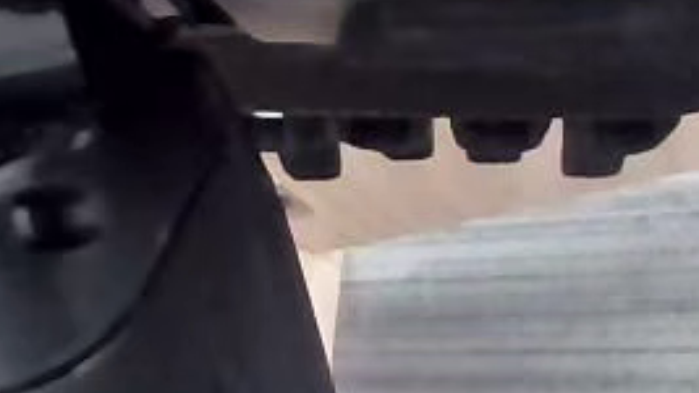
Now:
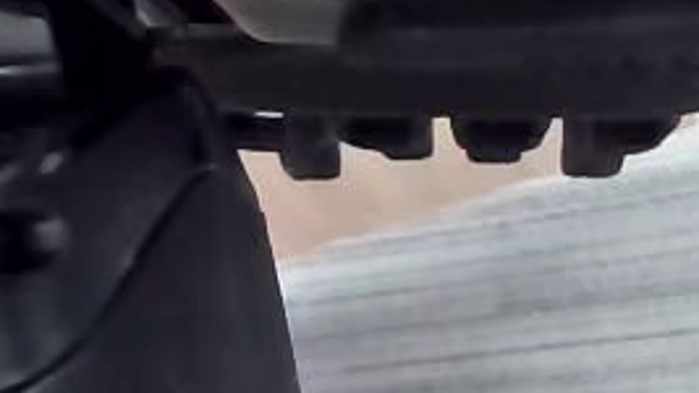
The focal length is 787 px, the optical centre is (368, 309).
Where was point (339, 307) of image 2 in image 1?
[464, 288]
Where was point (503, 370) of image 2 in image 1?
[631, 369]
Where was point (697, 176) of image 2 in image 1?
out of view
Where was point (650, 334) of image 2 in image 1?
out of view
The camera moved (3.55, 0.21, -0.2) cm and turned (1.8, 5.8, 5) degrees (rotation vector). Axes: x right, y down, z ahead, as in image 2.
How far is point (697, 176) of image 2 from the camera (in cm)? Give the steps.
In image 1: out of view, so can't triangulate
Estimated depth ≈ 59.6 cm
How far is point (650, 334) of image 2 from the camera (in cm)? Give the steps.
In image 1: out of view, so can't triangulate
Estimated depth ≈ 58.0 cm
